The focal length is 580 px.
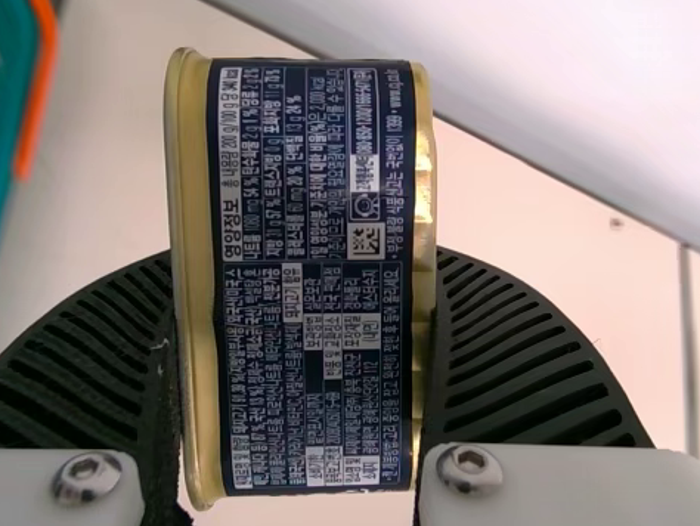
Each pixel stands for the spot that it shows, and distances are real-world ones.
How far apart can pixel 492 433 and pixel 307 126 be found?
0.06 m

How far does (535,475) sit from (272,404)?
0.06 m

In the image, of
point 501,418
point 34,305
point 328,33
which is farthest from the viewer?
point 328,33

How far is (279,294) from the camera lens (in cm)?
10.4

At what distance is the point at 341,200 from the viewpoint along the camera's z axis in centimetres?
10.2

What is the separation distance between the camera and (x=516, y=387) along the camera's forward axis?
0.295 ft

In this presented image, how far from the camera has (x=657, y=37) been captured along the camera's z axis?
1.496 ft

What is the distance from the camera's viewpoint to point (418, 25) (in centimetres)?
46.2

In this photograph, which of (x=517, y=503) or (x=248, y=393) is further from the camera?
(x=248, y=393)

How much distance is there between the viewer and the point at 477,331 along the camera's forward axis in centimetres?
10.2

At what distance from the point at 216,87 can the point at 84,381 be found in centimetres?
5.3

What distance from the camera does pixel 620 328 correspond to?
0.66 meters

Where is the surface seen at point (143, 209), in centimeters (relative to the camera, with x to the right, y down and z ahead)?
(-13.2, -3.5, 36.7)

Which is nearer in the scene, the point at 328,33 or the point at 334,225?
the point at 334,225

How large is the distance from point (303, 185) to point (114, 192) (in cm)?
29.3

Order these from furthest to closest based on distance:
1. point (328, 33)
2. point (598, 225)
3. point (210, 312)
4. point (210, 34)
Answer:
point (598, 225), point (328, 33), point (210, 34), point (210, 312)

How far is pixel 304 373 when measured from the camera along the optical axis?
108 mm

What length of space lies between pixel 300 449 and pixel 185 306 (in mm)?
35

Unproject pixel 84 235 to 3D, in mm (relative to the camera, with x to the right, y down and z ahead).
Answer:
(-159, -17, 344)

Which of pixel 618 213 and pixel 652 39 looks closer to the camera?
pixel 652 39

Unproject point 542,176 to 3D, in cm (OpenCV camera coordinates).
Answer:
(20.8, -9.4, 61.9)

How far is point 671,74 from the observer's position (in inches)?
19.62

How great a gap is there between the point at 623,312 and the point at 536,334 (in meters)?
0.63
